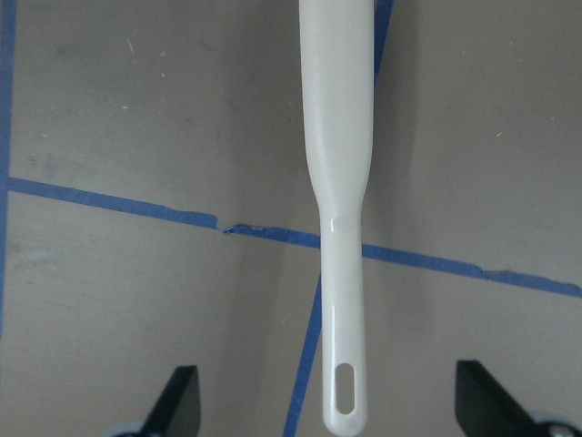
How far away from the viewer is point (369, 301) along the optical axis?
1.006 feet

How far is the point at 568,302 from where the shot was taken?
0.30 m

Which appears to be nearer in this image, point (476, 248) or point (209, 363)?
point (476, 248)

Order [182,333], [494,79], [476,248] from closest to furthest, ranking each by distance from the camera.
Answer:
[494,79] < [476,248] < [182,333]

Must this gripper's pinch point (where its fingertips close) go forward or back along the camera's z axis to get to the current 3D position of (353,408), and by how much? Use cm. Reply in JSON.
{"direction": "forward", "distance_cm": 7.5}

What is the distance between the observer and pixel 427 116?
0.901 feet

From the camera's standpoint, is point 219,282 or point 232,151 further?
point 219,282

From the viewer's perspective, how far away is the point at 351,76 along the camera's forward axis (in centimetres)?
22.4

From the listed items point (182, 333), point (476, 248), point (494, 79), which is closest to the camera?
point (494, 79)

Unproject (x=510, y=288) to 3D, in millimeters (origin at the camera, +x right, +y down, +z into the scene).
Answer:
(156, 49, 302)

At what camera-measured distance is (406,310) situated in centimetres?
30.7

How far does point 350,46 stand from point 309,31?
0.075 feet

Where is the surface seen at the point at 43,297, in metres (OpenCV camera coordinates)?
(-0.185, 0.057, 0.312)

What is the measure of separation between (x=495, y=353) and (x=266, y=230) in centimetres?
19.3

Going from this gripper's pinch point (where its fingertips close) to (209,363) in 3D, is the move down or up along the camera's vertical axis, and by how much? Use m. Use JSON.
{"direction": "down", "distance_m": 0.052}

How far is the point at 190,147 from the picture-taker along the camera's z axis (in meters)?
0.28

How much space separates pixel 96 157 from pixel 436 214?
0.24 meters

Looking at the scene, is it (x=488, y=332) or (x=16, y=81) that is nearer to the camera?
(x=16, y=81)

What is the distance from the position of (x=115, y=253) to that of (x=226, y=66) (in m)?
0.15

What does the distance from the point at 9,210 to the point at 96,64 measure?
0.400ft

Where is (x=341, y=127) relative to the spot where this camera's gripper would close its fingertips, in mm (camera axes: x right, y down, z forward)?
(14, -108, 68)

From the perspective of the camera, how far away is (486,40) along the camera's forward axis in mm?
264

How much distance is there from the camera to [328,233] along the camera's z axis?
9.33 inches

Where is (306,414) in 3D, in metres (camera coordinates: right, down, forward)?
(0.011, 0.152, 0.330)

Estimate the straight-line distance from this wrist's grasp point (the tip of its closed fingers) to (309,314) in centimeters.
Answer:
15.0

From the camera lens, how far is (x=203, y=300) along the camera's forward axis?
31.0 cm

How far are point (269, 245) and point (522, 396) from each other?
8.90 inches
